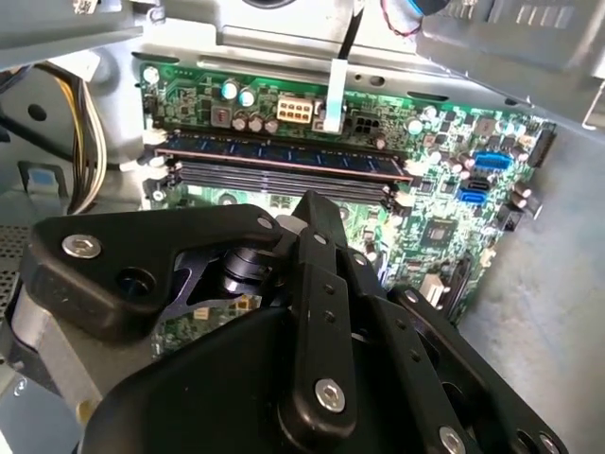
Pixel (x=285, y=252) has a depth from the camera of 11 centimeters.
Straight-line distance, pixel (x=107, y=43) to pixel (x=157, y=233): 11 centimeters.
The estimated distance from pixel (x=285, y=252) to pixel (x=47, y=222) is 6 centimeters.
In this photo, of pixel (x=107, y=43) and pixel (x=485, y=388), the more distant one is pixel (x=107, y=43).
Pixel (x=157, y=233) is at a depth of 8 centimeters.
